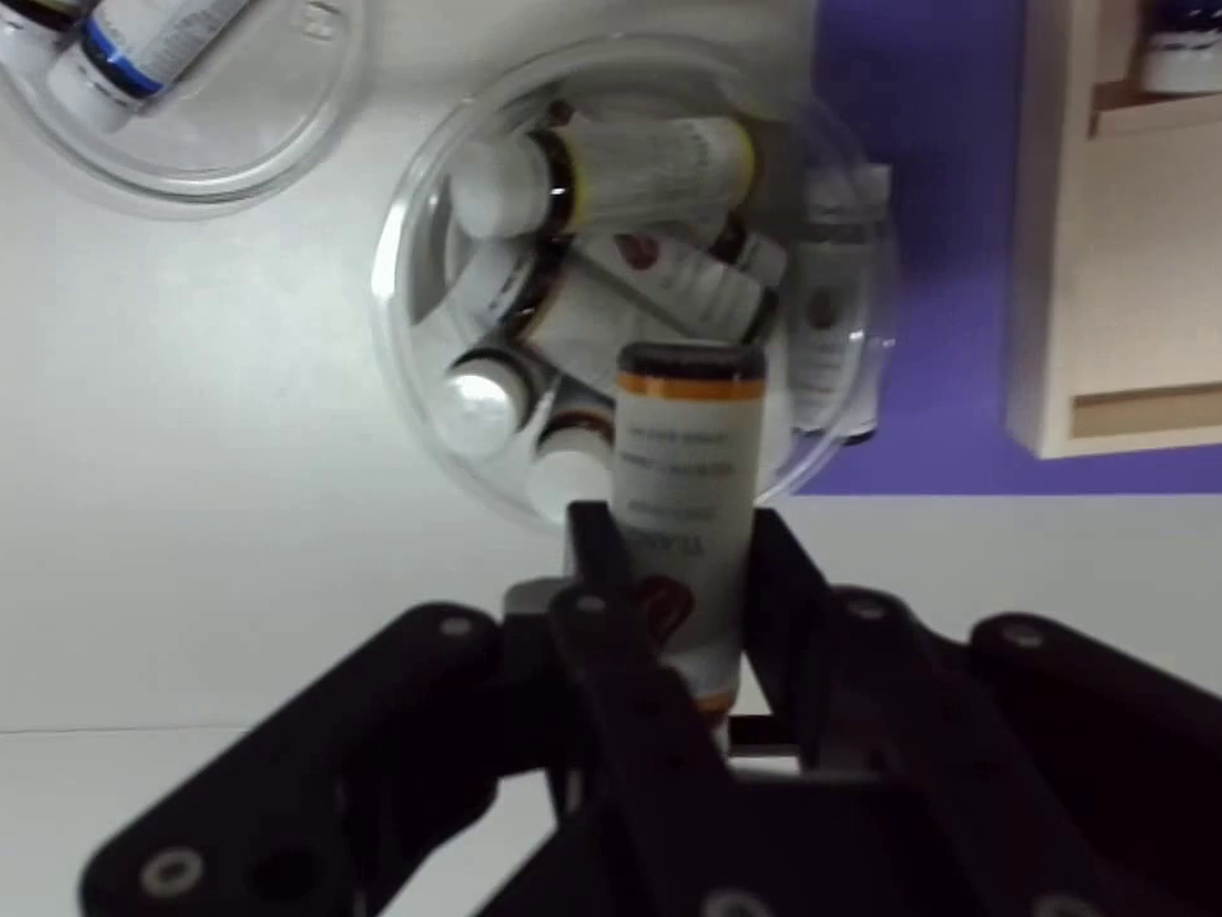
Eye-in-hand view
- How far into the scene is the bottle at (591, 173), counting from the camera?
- ~0.209 m.
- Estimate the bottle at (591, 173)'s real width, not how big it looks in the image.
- ~0.024 m.
